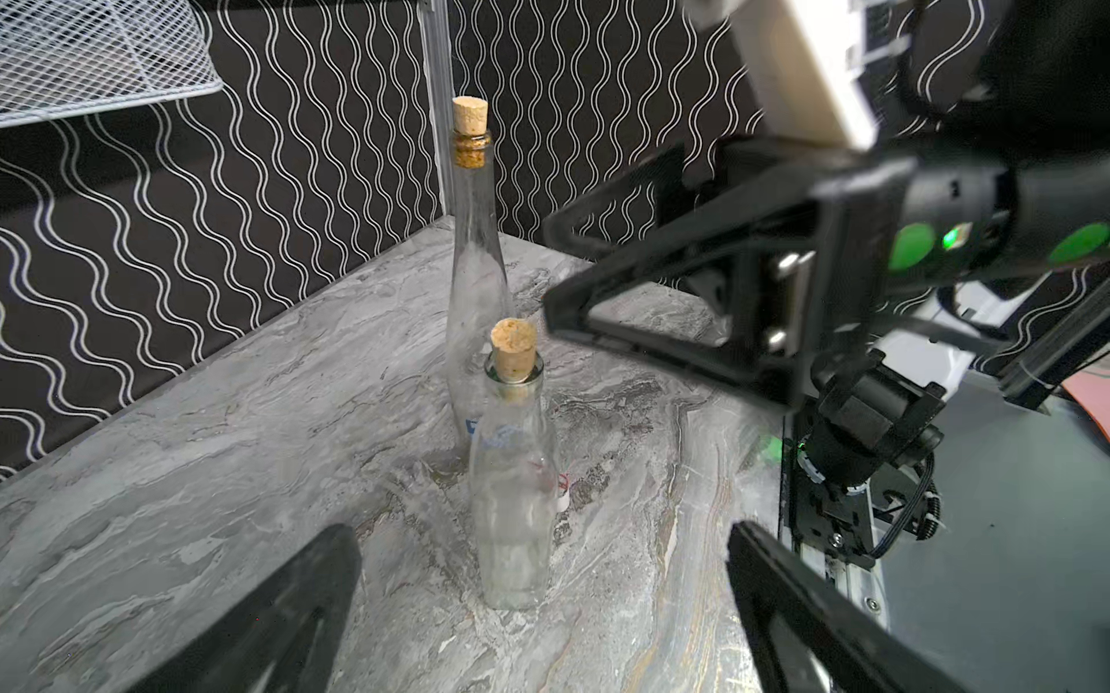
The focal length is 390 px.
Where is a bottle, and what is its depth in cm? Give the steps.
Position in the image: (480, 306)
Opposite edges: (453, 270), (505, 272)
Size in the image = √((505 - 453)² + (272 - 270)²) = 52 px
Real size ≈ 4.0 cm
Distance = focal length × real size / size in the image = 390 × 4.0 / 52 = 30.0 cm
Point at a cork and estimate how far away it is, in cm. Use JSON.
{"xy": [514, 333], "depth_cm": 17.8}
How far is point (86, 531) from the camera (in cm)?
36.5
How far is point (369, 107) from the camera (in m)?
0.68
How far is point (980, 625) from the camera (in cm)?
34.9
